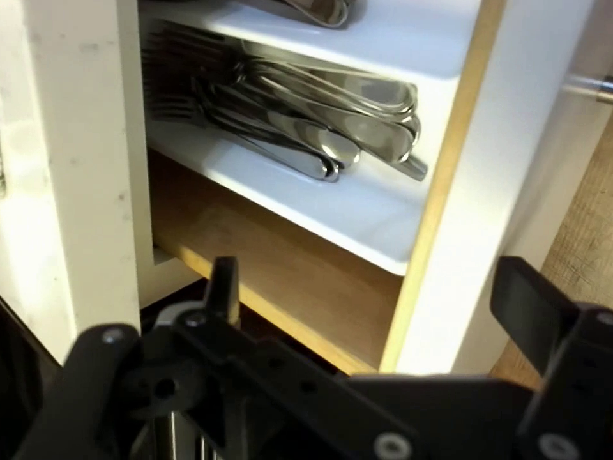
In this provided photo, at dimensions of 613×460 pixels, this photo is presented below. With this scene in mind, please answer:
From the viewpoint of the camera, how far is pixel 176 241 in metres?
0.321

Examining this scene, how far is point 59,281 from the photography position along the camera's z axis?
0.238 m

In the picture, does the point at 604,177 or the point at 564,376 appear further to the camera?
the point at 604,177

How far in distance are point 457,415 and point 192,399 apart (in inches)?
2.45

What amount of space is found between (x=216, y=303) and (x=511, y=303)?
0.305 ft

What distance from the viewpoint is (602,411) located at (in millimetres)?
81

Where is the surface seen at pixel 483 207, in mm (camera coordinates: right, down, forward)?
(62, -8, 169)

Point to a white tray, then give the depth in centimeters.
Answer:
(334, 211), 29.4 centimeters

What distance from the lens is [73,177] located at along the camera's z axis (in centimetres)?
21.3

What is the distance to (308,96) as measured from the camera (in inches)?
12.77

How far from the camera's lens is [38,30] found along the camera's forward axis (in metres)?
0.177

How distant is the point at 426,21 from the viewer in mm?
260

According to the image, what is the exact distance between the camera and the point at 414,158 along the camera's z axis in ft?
0.954

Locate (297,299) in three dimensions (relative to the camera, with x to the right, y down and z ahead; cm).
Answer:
(-0.6, 4.4, 29.2)

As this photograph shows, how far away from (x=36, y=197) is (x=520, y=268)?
0.210 meters

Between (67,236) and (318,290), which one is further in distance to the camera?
(318,290)

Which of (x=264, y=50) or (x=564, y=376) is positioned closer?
(x=564, y=376)

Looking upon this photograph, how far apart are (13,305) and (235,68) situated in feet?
0.749
